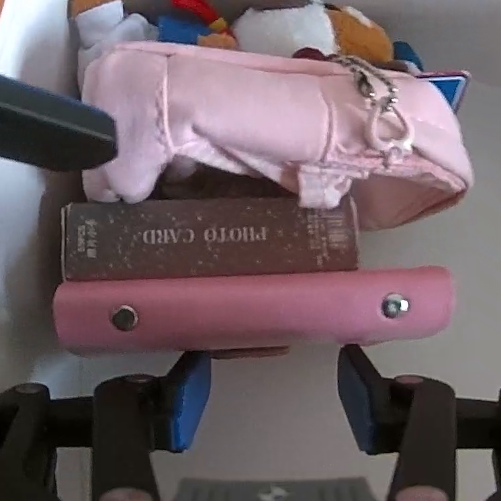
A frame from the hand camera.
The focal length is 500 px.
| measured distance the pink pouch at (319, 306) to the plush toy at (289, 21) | 102 millimetres |
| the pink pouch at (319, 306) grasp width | 16 millimetres |
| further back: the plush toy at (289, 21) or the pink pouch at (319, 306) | the plush toy |
